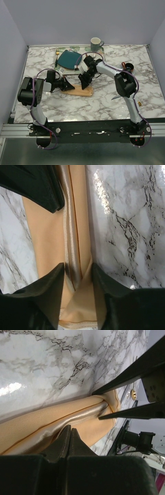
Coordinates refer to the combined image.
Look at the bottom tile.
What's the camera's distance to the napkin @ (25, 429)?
About 9.8 centimetres
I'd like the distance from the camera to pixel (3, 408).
About 8.7 centimetres
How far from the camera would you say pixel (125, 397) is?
About 48.2 centimetres
